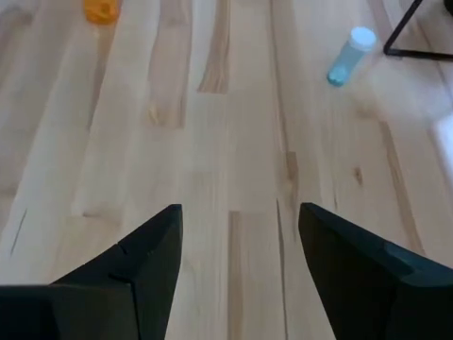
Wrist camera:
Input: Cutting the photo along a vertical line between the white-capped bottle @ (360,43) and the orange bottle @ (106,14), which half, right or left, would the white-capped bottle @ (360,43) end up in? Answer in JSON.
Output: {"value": "right"}
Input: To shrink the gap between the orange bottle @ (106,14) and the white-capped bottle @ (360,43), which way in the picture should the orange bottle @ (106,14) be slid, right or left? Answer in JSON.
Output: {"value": "right"}
